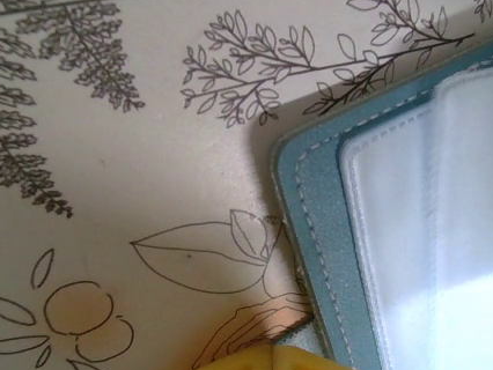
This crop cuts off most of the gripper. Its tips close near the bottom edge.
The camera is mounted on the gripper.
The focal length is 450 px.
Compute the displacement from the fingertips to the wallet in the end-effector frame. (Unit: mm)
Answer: Getting the fingertips onto the wallet requires moving 36 mm to the right, 30 mm up and 17 mm forward.
